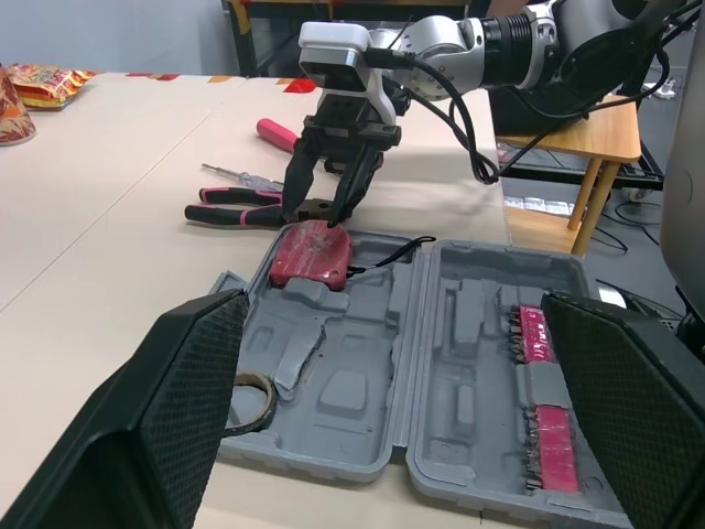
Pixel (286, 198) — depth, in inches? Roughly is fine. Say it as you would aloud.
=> Thirteen inches.
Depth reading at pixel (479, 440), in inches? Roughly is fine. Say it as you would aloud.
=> Nine inches.
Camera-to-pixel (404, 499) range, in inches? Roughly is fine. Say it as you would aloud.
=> Eight inches.
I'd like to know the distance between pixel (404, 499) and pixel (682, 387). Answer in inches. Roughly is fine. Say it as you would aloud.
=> Seven inches.
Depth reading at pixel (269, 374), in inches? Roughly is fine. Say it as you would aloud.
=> Ten inches.
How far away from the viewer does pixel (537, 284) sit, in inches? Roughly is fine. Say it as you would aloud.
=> Thirteen inches.
